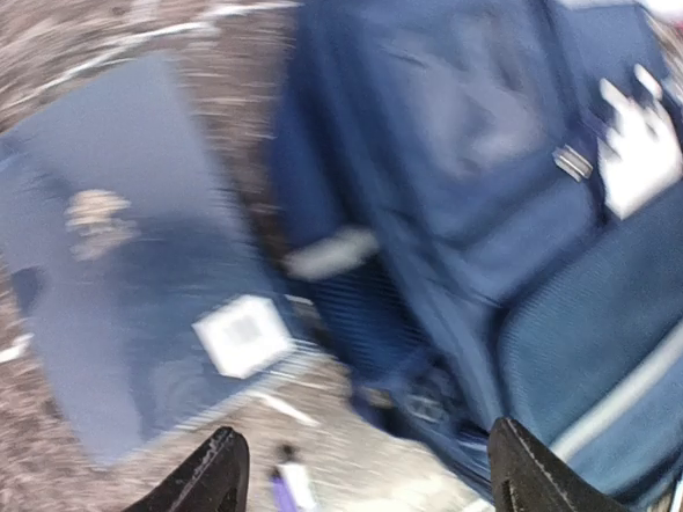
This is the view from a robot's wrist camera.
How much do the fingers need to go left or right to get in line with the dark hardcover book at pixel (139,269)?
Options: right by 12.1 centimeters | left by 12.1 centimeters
left by 12.1 centimeters

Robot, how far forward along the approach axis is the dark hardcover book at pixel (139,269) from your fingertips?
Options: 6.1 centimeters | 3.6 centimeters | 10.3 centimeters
10.3 centimeters

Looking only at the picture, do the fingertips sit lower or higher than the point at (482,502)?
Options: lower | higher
higher

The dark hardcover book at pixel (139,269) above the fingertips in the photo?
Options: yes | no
yes

